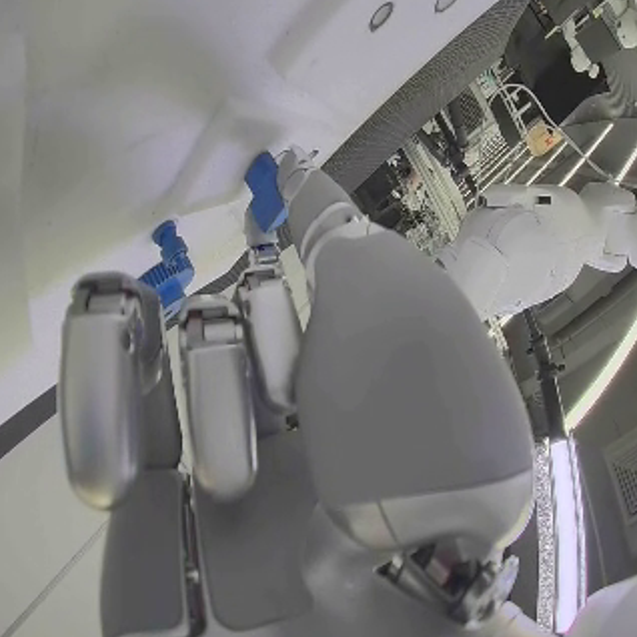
What's the distance to point (x=295, y=77) from the camera position?
Options: 0.092 m | 0.053 m
0.092 m
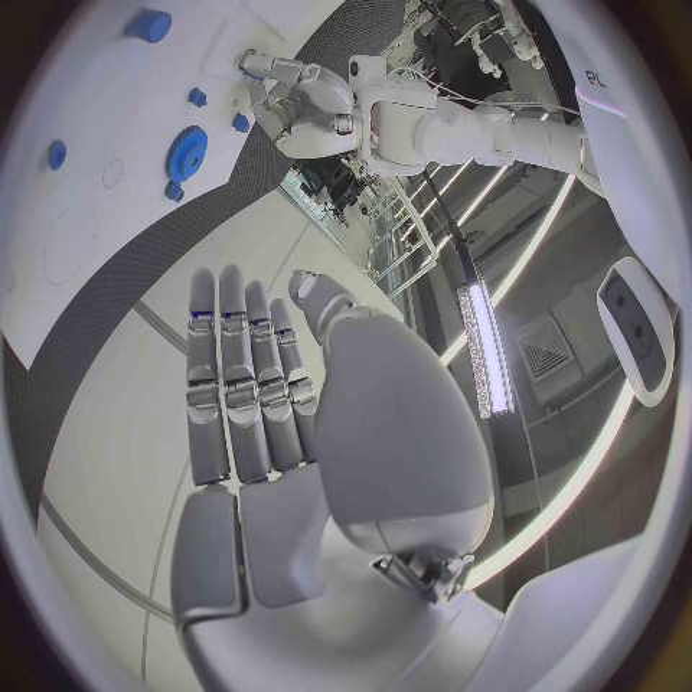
What's the distance to the ceiling light strip seen at (x=485, y=339) from the camera position?
Options: 0.552 m | 0.316 m | 0.964 m | 0.181 m
0.552 m
